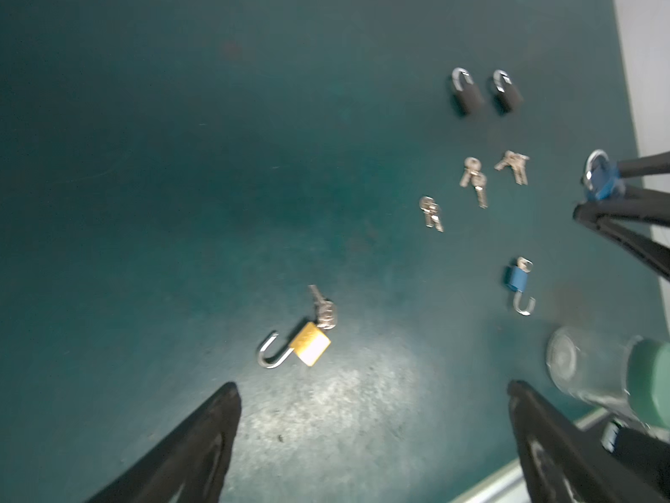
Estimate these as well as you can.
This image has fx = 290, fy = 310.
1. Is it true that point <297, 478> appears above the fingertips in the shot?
no
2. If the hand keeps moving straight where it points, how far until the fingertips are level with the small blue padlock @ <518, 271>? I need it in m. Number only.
0.240
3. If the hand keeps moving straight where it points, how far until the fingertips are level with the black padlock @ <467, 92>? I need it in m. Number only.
0.323
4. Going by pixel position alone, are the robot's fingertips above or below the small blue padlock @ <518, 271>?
below
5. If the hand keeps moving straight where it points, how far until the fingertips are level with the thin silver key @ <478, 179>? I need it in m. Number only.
0.284
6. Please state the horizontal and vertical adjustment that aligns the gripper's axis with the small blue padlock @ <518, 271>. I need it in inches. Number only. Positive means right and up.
(7.4, -4.3)
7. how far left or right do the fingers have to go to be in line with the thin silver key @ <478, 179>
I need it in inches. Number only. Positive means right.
5.3
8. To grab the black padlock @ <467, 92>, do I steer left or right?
right
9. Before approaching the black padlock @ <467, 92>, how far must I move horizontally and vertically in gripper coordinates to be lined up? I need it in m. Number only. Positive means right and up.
(0.120, 0.078)
